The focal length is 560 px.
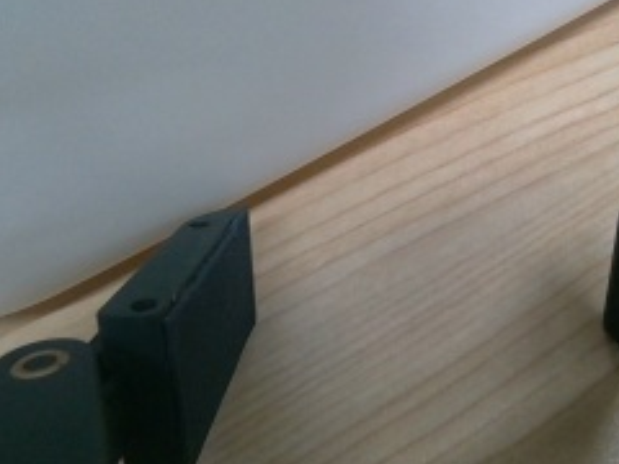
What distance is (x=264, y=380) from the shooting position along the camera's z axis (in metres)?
0.101

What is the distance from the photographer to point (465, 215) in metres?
0.112

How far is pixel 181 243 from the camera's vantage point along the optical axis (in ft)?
0.276

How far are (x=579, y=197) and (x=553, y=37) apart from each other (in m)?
0.048

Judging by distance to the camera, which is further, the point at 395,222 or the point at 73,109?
the point at 395,222

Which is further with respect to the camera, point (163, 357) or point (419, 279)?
point (419, 279)

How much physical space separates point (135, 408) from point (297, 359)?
0.037 metres

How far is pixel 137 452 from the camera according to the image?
0.072 m

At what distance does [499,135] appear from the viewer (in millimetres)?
120

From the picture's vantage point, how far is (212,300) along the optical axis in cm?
8.0

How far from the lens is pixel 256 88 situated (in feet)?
0.299

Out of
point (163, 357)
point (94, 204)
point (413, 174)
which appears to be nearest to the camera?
point (163, 357)

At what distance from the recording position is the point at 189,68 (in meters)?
0.082

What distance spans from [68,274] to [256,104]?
0.149 feet

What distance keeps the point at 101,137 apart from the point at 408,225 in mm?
58

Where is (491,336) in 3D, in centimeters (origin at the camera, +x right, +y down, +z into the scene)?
(3.4, 1.9, 10.0)

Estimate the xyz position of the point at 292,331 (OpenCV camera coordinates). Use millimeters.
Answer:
(-3, 18, 105)

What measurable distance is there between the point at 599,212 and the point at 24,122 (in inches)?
4.05

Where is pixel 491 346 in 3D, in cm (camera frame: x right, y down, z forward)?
(3.3, 2.1, 9.9)

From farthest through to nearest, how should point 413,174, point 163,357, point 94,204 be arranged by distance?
point 413,174 → point 94,204 → point 163,357

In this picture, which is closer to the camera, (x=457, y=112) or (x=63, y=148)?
(x=63, y=148)

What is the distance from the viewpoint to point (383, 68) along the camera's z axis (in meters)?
0.102
